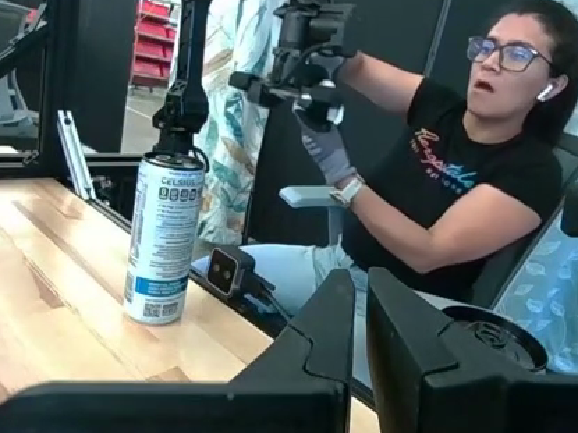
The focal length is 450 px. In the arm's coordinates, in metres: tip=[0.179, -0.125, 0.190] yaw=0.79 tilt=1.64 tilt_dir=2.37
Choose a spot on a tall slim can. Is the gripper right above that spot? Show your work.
Tall slim can: pixel (165, 238)
Going straight down, the gripper lands: below the picture
Gap right in the picture ≈ -0.125 m
Gap up in the picture ≈ 0.283 m
Picture right, in the arm's axes = (cos(yaw), sin(yaw)) = (cos(0.79), sin(0.79)) = (0.704, 0.710)
Picture up, in the arm's axes = (-sin(yaw), cos(yaw)) = (-0.710, 0.704)
Move = gap right × picture right + gap up × picture up = -0.125 × (0.704, 0.710) + 0.283 × (-0.710, 0.704) = (-0.289, 0.110) m
Goal = tip + move = (0.179, -0.125) + (-0.289, 0.110) = (-0.110, -0.015) m
Distance to move = √((-0.289)² + 0.110²) = 0.309 m
Lined up (within 0.02 m)? 0.309 ≥ 0.02, so no
